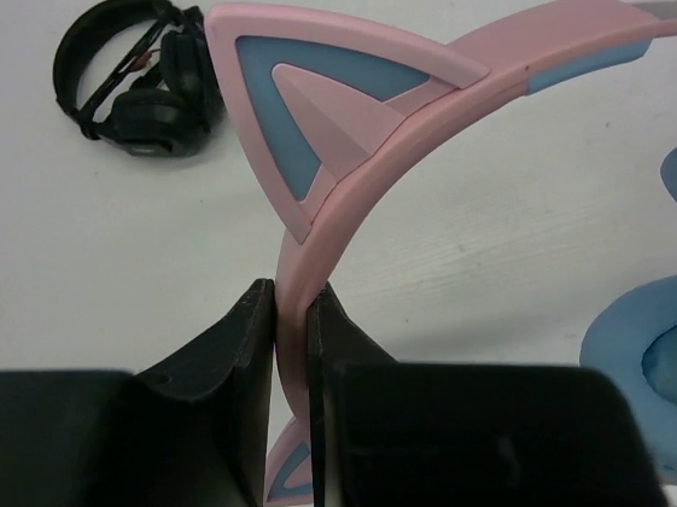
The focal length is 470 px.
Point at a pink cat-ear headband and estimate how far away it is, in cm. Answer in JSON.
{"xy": [339, 102], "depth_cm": 10.1}
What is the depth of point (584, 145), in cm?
40.5
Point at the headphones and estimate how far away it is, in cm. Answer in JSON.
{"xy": [152, 120], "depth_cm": 41.2}
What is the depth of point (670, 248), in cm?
37.5
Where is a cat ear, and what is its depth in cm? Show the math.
Pixel: (319, 86)
Endpoints: (256, 5), (382, 143)
Size in the image = sqrt((382 - 256)^2 + (143 - 5)^2) = 187 px
True size ≈ 3.9 cm
Depth = focal length * true size / size in the image = 470 * 3.9 / 187 = 9.8 cm
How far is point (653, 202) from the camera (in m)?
0.385
